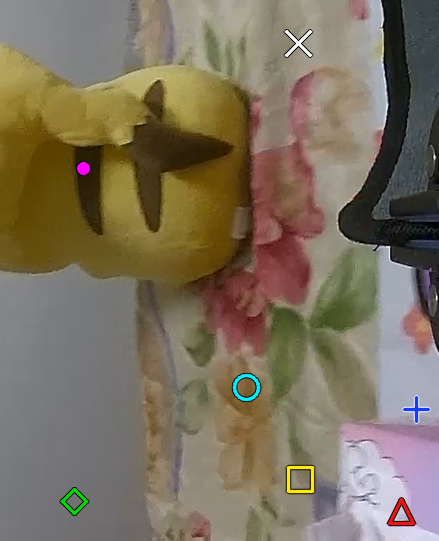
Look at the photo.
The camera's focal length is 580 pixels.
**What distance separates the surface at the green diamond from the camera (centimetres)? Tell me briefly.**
The surface at the green diamond sits about 145.5 centimeters away.

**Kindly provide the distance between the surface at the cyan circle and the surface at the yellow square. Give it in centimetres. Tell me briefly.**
About 12.5 centimeters apart.

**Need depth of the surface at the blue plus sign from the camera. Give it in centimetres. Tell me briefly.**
It's roughly 33.2 centimeters from the lens.

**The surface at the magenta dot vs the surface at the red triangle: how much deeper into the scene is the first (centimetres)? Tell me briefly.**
Looks like 28.7 centimeters.

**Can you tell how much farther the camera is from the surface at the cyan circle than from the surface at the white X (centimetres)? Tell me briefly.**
About 7.9 centimeters further away.

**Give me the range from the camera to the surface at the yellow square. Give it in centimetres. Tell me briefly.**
I'd say 48.5 centimeters.

